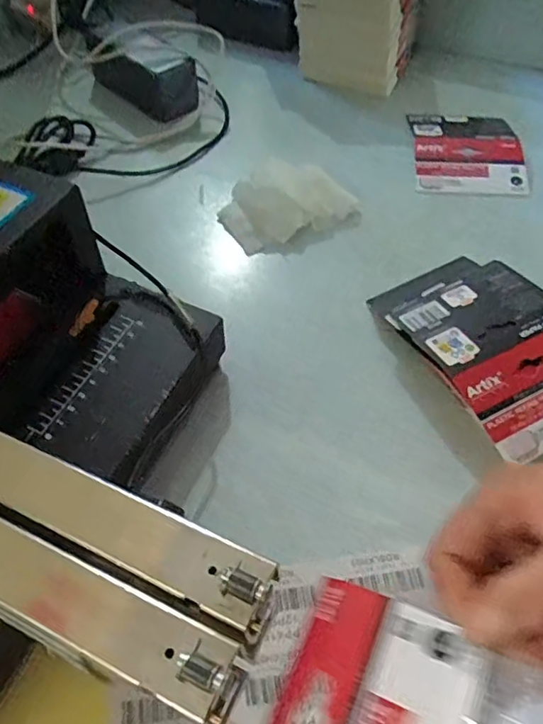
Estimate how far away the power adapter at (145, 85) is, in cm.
58.9
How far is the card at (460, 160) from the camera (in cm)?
54.8
